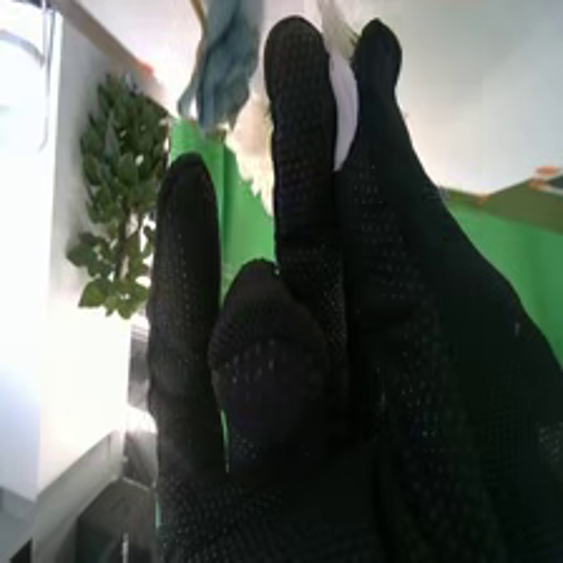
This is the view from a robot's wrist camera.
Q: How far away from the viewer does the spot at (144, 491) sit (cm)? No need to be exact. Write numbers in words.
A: two hundred seven centimetres
